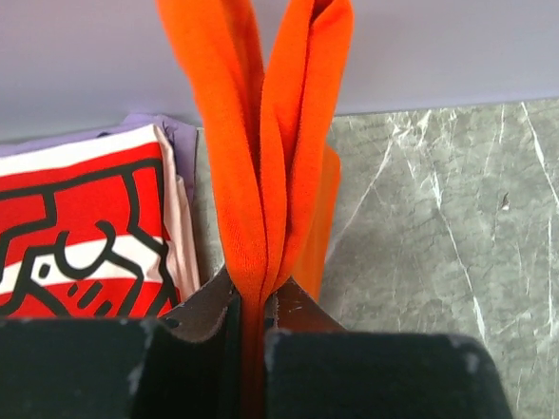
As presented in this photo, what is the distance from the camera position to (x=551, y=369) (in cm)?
29.9

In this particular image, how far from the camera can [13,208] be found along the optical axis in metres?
0.244

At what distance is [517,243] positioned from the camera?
1.030 feet

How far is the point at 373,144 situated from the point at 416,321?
0.503 ft

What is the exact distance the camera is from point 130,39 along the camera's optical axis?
8.20 inches

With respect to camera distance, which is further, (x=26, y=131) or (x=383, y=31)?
(x=26, y=131)

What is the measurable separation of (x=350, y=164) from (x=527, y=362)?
217 mm

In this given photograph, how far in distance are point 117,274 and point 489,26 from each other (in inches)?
11.04

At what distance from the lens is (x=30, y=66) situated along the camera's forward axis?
0.223 meters

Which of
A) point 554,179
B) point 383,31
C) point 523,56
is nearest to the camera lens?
point 383,31

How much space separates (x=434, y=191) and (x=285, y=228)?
9.99 inches

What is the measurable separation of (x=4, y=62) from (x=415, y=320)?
0.339 meters

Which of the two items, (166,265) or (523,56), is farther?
(523,56)

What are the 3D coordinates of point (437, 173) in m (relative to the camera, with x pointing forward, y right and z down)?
(0.322, 0.137, -0.031)

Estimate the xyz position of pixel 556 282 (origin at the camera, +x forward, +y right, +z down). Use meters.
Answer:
(0.309, 0.232, 0.061)

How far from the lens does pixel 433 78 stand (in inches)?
11.26

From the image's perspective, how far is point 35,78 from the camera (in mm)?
235

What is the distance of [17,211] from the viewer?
243 mm

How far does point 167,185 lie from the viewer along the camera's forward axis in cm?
25.1

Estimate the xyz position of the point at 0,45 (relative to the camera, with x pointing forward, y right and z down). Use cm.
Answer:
(20.3, -15.4, -9.1)

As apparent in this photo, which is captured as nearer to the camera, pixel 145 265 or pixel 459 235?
pixel 145 265

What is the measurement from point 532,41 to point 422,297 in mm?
202

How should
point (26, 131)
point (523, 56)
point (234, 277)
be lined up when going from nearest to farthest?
point (234, 277) < point (523, 56) < point (26, 131)
